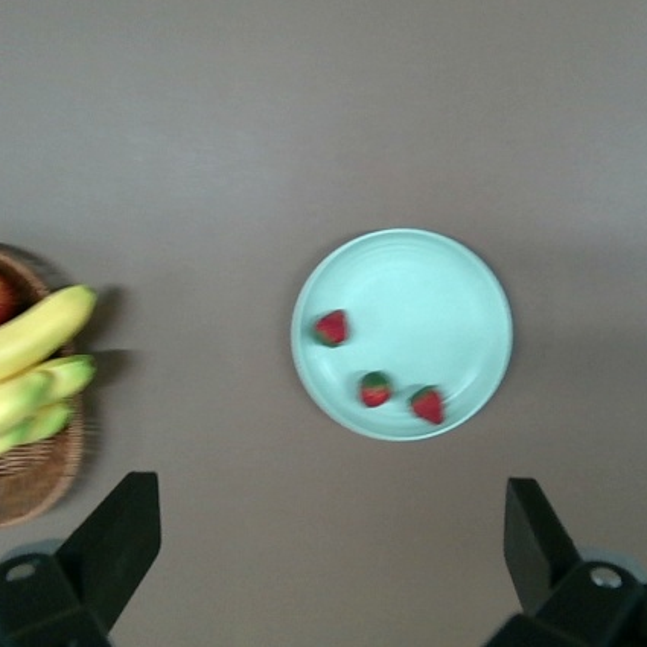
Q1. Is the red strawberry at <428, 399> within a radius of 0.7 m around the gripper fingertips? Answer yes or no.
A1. yes

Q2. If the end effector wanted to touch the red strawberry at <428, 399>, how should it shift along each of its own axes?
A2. The gripper should go 0.064 m to the right, 0.075 m down and 0.379 m forward.

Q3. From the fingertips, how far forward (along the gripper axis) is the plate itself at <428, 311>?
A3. Approx. 0.400 m.

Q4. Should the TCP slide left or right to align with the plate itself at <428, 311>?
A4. For the plate itself at <428, 311>, it's right.

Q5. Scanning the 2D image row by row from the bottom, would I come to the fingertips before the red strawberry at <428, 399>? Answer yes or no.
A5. Yes.

